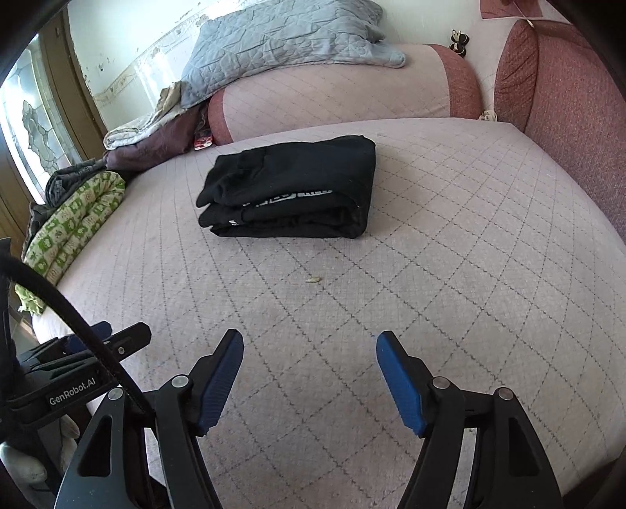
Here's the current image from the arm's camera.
Give the 3D distance separating the spot at pixel (369, 130) and the spot at pixel (174, 396). [inches] Round it.
=> Estimated: 19 in.
Check if the spot at pixel (285, 172) is closer to camera than the spot at pixel (174, 396). Yes or no?
=> no
How big is the depth gap between the spot at pixel (369, 130) and the spot at pixel (184, 349)? [inches] Round it.
=> Close to 9 in.
Tell me the distance from the viewpoint to the spot at pixel (277, 290). [inches] Round it.
=> I'd estimate 8 in.
Is the gap between the camera and the spot at pixel (207, 291) smaller than 4 in? Yes or no?
=> no
i need the depth for the spot at pixel (481, 163)
[inches] Round it.
=> Somewhere near 10 in.
How far off is the spot at pixel (207, 291) from the spot at pixel (481, 163)? [inches] Round it.
=> Straight line: 15 in.
